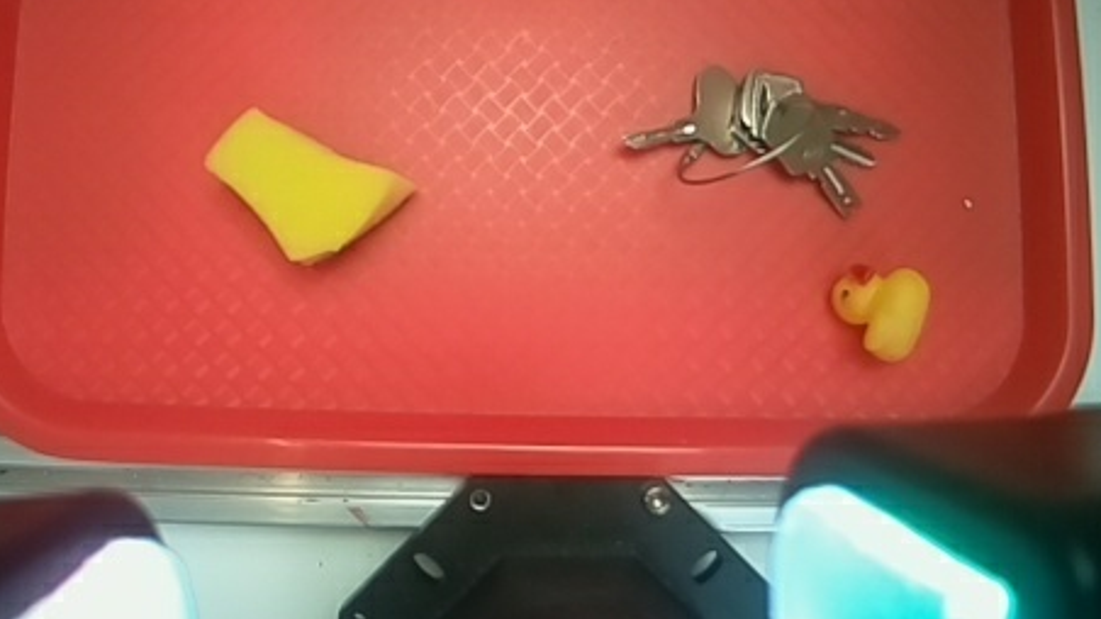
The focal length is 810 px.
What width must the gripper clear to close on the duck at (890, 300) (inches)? 1.1 in
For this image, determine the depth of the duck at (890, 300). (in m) 0.266 m
